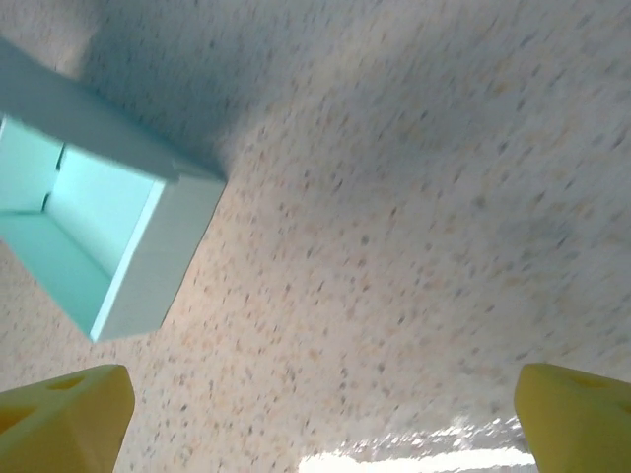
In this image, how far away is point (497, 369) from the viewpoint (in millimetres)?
149

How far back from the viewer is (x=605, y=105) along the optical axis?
0.135 metres

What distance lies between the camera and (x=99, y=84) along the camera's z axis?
0.864 ft

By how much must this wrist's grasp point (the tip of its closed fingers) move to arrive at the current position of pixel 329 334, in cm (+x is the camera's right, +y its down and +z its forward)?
(0.5, 1.0, 8.9)

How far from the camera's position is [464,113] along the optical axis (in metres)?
0.156

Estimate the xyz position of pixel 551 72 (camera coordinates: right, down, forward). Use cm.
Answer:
(8.8, -6.3, 14.2)

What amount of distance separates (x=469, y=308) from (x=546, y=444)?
75mm

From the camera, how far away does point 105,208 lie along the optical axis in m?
0.257

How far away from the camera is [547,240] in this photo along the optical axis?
142 mm

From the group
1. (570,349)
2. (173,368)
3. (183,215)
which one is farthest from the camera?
(173,368)

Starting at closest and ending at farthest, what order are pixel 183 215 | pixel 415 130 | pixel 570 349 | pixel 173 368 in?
pixel 570 349 < pixel 415 130 < pixel 183 215 < pixel 173 368

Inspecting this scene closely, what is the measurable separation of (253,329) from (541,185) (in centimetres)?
14.7

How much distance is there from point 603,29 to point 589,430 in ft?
0.452

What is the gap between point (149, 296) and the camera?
0.687 ft

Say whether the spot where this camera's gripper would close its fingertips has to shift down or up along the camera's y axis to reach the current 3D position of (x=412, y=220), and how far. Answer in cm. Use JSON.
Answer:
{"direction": "up", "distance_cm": 4.3}

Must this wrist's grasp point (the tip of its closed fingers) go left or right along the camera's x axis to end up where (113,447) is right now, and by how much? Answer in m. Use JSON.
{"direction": "left", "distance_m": 0.048}

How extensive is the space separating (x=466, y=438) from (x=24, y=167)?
0.301 m

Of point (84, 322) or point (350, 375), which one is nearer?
point (350, 375)

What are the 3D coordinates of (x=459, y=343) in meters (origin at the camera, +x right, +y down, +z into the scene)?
(0.058, 0.042, 0.156)

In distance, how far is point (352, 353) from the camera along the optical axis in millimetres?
177

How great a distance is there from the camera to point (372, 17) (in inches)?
6.88

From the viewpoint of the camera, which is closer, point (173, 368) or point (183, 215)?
point (183, 215)

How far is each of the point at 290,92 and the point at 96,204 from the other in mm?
161

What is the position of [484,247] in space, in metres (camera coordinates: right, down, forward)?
(0.066, 0.003, 0.152)

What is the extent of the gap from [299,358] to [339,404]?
0.029 meters

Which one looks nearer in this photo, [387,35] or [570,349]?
[570,349]

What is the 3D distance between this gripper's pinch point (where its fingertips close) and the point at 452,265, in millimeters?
88
